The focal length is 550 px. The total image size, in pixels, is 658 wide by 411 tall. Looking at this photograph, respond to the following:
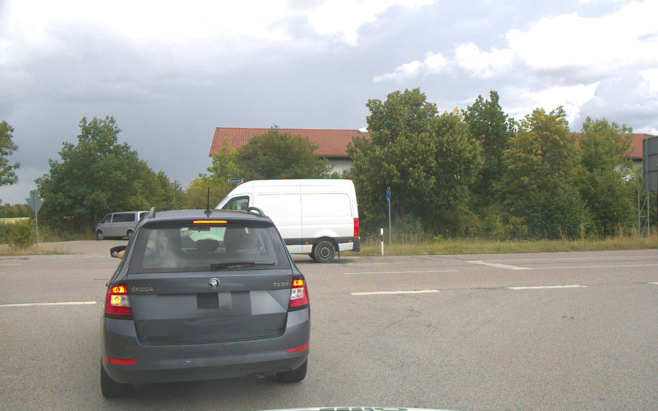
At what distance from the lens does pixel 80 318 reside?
310 inches

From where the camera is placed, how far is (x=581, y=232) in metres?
30.6

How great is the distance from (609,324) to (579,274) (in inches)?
236

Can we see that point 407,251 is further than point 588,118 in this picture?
No

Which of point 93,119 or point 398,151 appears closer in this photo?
point 398,151

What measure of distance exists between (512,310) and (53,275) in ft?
40.2

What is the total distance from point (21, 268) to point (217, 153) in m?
28.0

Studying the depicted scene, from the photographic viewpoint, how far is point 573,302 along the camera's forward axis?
8.79 m

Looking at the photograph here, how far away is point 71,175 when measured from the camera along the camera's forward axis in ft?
140

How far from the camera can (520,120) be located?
108ft

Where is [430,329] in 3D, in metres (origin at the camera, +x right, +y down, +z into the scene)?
(1.21, 1.53, 6.92)

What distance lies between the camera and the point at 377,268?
15285mm

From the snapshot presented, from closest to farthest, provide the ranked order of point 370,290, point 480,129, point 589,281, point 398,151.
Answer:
1. point 370,290
2. point 589,281
3. point 398,151
4. point 480,129

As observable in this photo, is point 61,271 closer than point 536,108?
Yes

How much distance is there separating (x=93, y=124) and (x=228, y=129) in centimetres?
1655

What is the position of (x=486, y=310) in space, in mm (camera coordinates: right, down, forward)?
(2263, 1534, 8231)

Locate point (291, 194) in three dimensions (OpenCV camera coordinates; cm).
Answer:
(-139, -25, 1780)

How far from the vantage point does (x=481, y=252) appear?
22.1 m

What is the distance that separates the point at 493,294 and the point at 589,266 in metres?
6.58

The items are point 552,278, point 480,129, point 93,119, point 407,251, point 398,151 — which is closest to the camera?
point 552,278

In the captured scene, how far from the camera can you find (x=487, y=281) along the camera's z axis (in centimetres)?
1154

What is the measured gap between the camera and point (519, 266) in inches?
604

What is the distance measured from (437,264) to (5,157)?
24.7 meters
